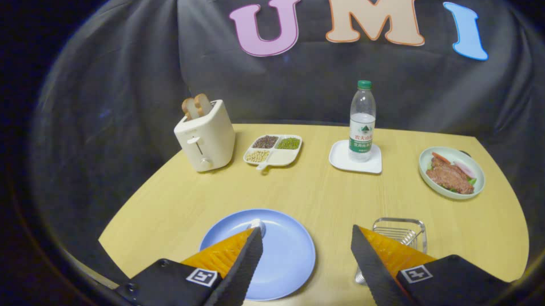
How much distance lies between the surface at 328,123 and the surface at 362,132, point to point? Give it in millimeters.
about 319 mm
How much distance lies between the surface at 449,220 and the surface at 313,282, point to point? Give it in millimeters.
about 300 mm
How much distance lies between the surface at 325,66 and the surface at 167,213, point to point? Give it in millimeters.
about 712 mm
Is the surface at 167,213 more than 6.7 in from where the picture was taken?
yes
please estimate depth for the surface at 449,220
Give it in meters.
about 0.220 m
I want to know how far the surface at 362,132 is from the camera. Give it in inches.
about 15.7 in
